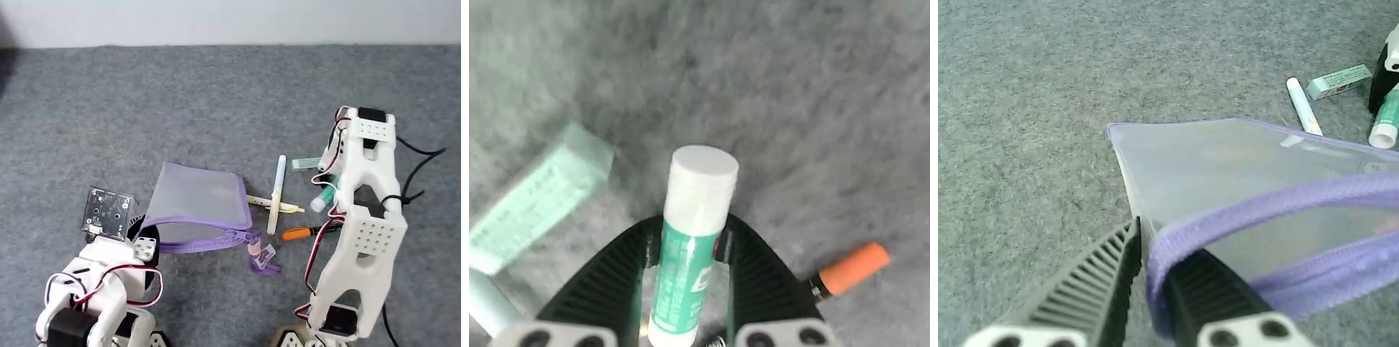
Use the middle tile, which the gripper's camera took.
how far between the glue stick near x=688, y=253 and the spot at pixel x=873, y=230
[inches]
Measured in 3D, the distance from the glue stick near x=688, y=253 to the spot at pixel x=873, y=230 is 2.9 inches.
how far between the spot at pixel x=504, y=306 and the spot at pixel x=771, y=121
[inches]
Measured in 3D, the distance from the spot at pixel x=504, y=306 to the spot at pixel x=771, y=121 is 4.9 inches.
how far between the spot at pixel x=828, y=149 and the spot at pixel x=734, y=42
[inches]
Measured in 3D, the distance from the spot at pixel x=828, y=149 to the spot at pixel x=734, y=42 is 1.8 inches.
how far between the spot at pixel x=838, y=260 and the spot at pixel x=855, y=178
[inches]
Measured in 3D, the distance from the spot at pixel x=838, y=260 to the spot at pixel x=855, y=178 is 1.6 inches.
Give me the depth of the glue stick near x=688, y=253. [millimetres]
The glue stick near x=688, y=253 is at a depth of 101 millimetres.
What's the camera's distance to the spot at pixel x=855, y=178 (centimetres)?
The spot at pixel x=855, y=178 appears at a camera distance of 11.3 centimetres.
